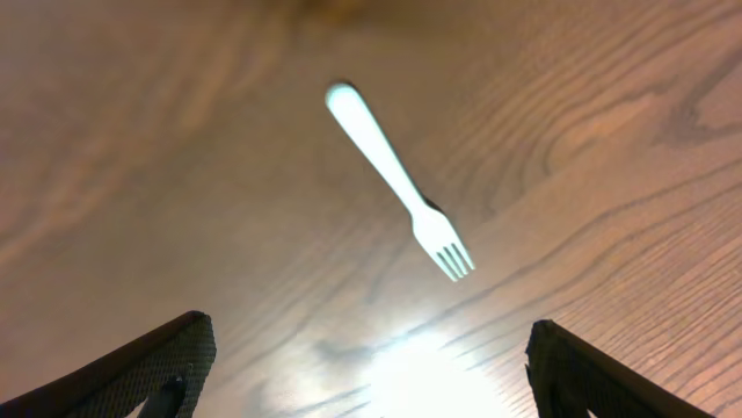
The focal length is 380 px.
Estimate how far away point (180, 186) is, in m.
0.268
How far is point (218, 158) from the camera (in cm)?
26.7
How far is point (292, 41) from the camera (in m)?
0.258
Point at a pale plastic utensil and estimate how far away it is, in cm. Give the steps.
Position in the image: (436, 236)
Edges: (335, 85), (464, 276)
Apparent size = sqrt((464 - 335)**2 + (276 - 85)**2) = 230 px
Physical size ~ 16.7 cm
Depth = focal length * physical size / apparent size = 380 * 16.7 / 230 = 27.6 cm
